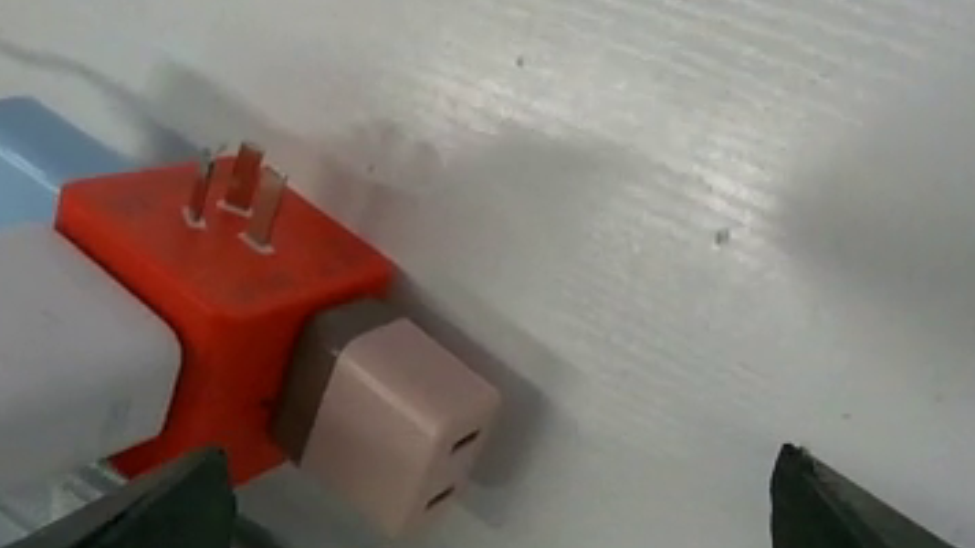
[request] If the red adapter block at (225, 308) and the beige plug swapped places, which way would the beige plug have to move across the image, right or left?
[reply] Left
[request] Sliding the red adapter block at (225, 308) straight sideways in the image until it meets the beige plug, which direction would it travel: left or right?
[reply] Right
